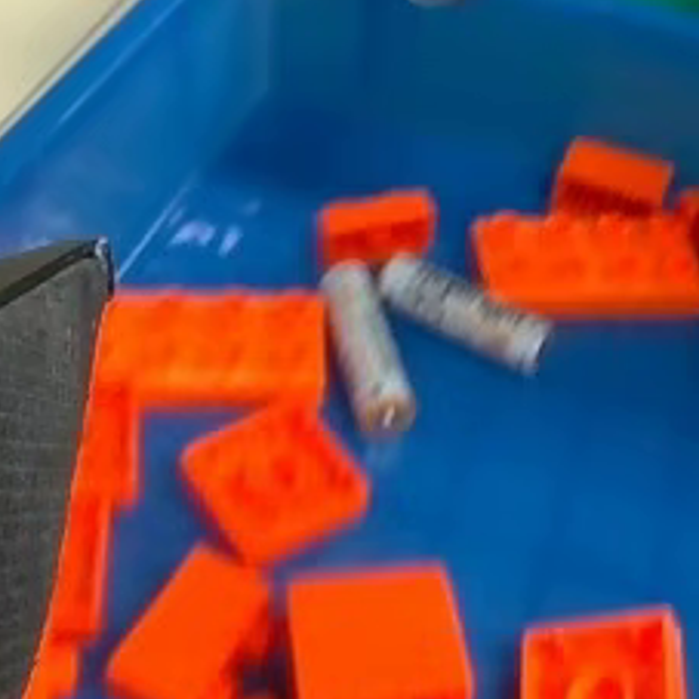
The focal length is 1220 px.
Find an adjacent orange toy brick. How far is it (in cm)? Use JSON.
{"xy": [275, 478], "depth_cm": 25.9}
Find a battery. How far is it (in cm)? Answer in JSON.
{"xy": [420, 290], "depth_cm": 30.6}
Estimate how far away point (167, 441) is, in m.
0.27
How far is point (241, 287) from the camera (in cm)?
31.5
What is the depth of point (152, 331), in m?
0.28
